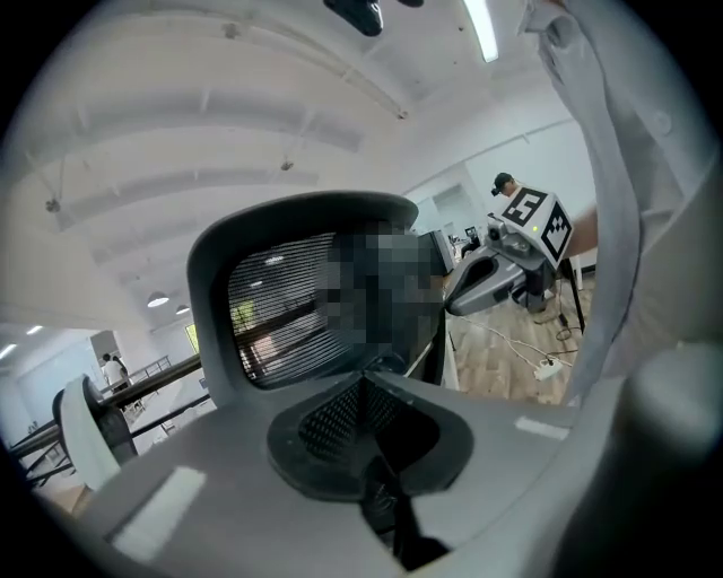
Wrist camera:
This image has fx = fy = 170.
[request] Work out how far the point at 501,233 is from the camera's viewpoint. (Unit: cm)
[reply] 19.9 cm
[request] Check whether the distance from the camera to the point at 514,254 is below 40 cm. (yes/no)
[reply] yes
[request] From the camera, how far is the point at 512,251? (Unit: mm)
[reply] 193 mm
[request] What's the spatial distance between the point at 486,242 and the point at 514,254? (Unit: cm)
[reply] 4.8 cm
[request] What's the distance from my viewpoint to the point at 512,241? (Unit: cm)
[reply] 19.3 cm
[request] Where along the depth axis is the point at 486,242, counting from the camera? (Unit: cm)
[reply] 22.6 cm
